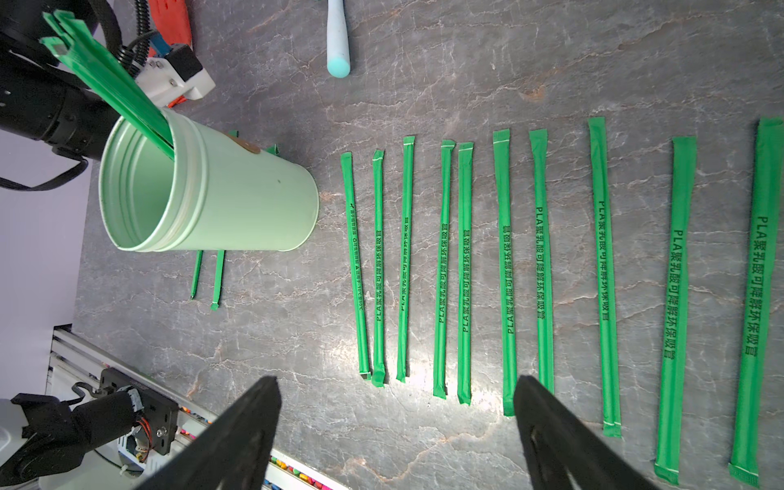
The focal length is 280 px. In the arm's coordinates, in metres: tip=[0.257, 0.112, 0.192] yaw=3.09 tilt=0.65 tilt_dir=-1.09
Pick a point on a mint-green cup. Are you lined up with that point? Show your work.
Mint-green cup: pixel (227, 198)
Where the gripper would land if lowered vertically: (463, 312)
Gap right in the picture ≈ -0.174 m
Gap up in the picture ≈ 0.091 m
Picture right, in the arm's axes = (cos(yaw), sin(yaw)) = (cos(3.09), sin(3.09)) = (-0.999, 0.052)
Picture up, in the arm's axes = (-sin(yaw), cos(yaw)) = (-0.052, -0.999)
Move = gap right × picture right + gap up × picture up = -0.174 × (-0.999, 0.052) + 0.091 × (-0.052, -0.999) = (0.169, -0.100) m
Target = tip + move = (0.257, 0.112) + (0.169, -0.100) = (0.426, 0.012) m
Length of the move = √(0.169² + (-0.100)²) = 0.196 m
Lined up (within 0.02 m)? 0.196 ≥ 0.02, so no
